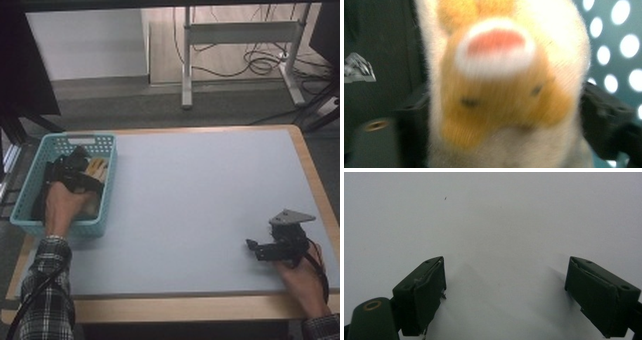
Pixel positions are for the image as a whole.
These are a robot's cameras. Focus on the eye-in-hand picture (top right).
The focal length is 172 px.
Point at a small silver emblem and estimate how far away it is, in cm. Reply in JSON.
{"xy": [356, 68], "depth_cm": 8.4}
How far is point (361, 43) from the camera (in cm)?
8.6
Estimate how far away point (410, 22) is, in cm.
9.6
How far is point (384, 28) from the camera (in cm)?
9.1
